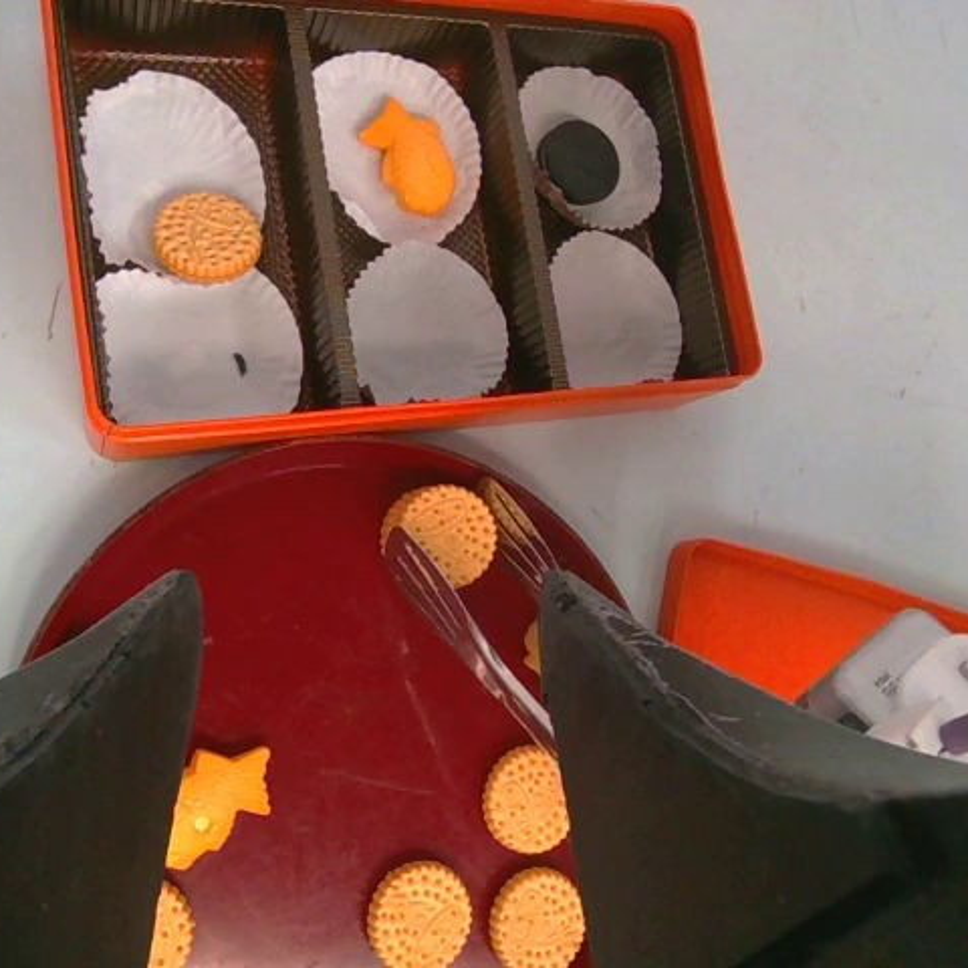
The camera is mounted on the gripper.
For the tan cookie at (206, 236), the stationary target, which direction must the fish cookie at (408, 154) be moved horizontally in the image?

Left

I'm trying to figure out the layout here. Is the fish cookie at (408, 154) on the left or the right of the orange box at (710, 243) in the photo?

Left

